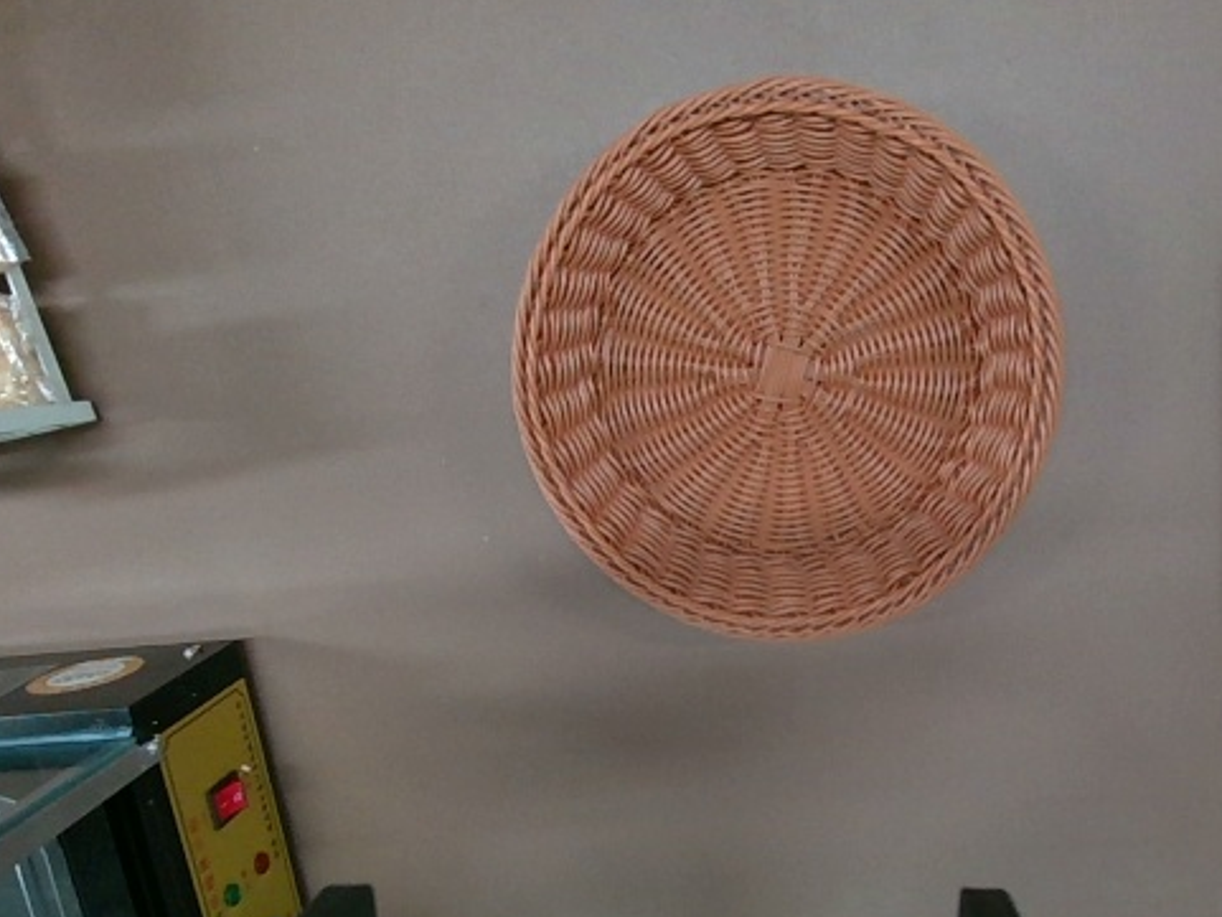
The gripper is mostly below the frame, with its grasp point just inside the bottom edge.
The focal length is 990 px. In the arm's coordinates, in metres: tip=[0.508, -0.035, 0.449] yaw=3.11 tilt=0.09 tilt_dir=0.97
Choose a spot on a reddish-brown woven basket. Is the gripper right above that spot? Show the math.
Reddish-brown woven basket: pixel (788, 359)
Where the gripper would land: (760, 497)
Error right in the image ~ 0.016 m
Error up in the image ~ 0.081 m
Image right, in the arm's axes = (cos(yaw), sin(yaw)) = (cos(3.11), sin(3.11)) = (-1.000, 0.032)
Image up, in the arm's axes = (-sin(yaw), cos(yaw)) = (-0.032, -1.000)
Move = error right * image right + error up * image up = 0.016 * (-1.000, 0.032) + 0.081 * (-0.032, -1.000) = (-0.019, -0.080) m
Target = tip + move = (0.508, -0.035) + (-0.019, -0.080) = (0.489, -0.115) m
Length of the move = sqrt((-0.019)**2 + (-0.080)**2) = 0.082 m
Lined up (within 0.02 m)? 0.082 >= 0.02, so no
